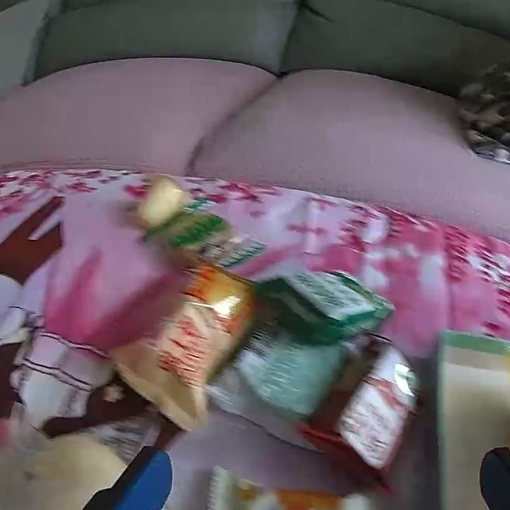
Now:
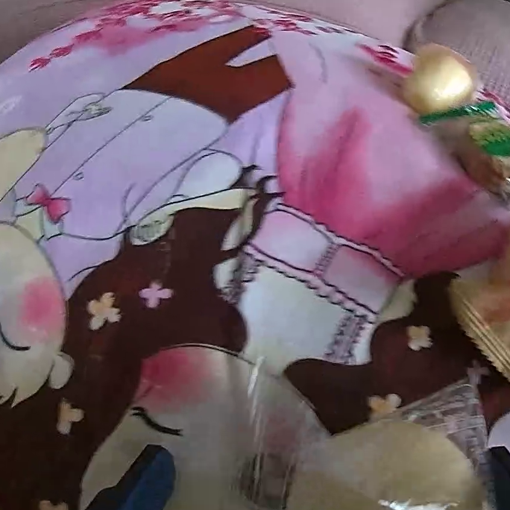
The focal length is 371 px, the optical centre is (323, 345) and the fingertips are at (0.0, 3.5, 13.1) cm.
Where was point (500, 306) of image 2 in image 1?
[130, 358]
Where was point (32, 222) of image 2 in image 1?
out of view
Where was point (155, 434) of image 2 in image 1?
out of view
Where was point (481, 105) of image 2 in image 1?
[195, 204]
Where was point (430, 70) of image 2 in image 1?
[149, 196]
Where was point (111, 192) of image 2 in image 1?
out of view
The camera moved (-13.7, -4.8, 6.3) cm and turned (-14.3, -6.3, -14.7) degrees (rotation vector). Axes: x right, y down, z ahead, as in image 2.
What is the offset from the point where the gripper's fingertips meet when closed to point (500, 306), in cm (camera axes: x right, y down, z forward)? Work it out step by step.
Match in image 1: (130, 358)
Lens distortion: too large to triangulate
Depth: about 11.9 cm
Right of the camera: about 6.2 cm
Down from the camera: about -1.4 cm
Offset = (right, down, depth) - fingertips = (6.2, -1.4, 11.9) - (0.0, 3.5, 13.1) = (6.2, -4.9, -1.2) cm
If I closed now, would that point be between the fingertips? no
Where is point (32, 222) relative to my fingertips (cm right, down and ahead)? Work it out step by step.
Match in image 1: out of view, so can't triangulate
Depth: about 11.6 cm
Right of the camera: about -12.5 cm
Down from the camera: about -5.3 cm
Offset = (right, down, depth) - fingertips = (-12.5, -5.3, 11.6) - (0.0, 3.5, 13.1) = (-12.5, -8.8, -1.5) cm
If I closed now, would that point be between the fingertips? no
